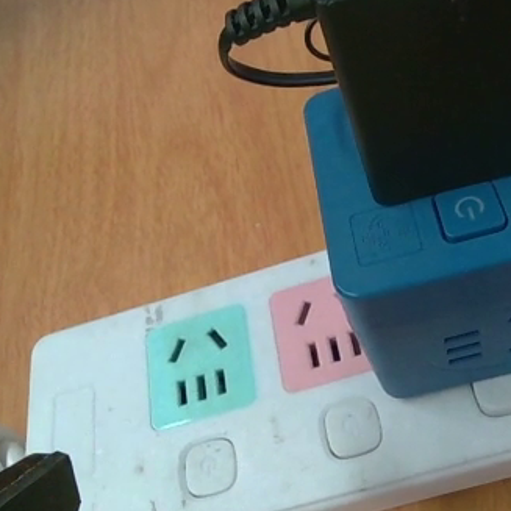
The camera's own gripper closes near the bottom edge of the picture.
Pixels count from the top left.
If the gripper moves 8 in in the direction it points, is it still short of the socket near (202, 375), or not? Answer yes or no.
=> no
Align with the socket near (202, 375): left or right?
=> The side of the gripper that the socket near (202, 375) is on is the left.
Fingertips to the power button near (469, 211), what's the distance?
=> The Euclidean distance from the gripper fingertips to the power button near (469, 211) is 0.057 m.
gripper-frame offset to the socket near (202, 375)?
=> Measured from the fingertips in the gripper frame, the socket near (202, 375) lies 0.042 m to the left, 0.038 m down and 0.082 m forward.
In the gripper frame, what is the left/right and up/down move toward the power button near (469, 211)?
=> In the gripper's frame, pointing the fingers straight at the power button near (469, 211) calls for a shift of 0.025 m to the right and 0.030 m up.
